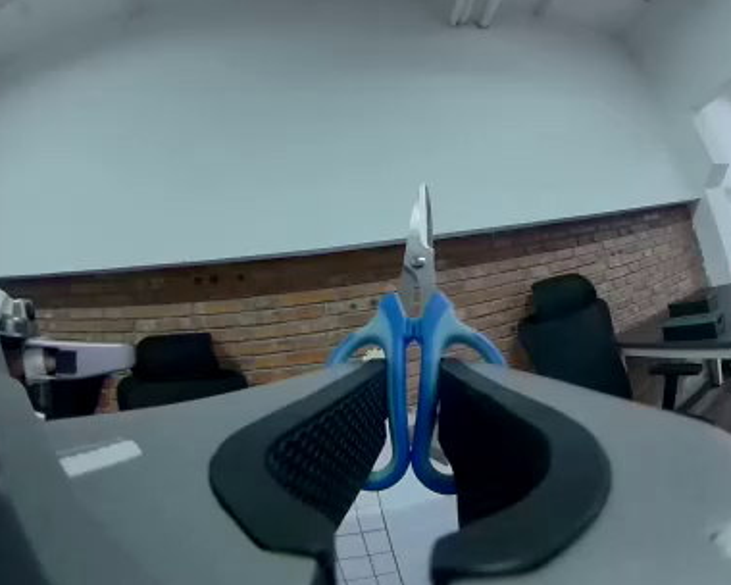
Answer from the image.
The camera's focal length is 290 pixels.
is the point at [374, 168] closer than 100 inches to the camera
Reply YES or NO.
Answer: YES.
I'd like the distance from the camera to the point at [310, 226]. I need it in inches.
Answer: 43.2 inches.
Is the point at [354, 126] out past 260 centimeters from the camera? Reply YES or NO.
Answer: NO.
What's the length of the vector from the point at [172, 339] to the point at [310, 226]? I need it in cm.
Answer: 69.7 centimeters.
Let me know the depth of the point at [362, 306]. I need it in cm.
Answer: 122.1 centimeters.
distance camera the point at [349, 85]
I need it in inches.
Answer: 45.9 inches.
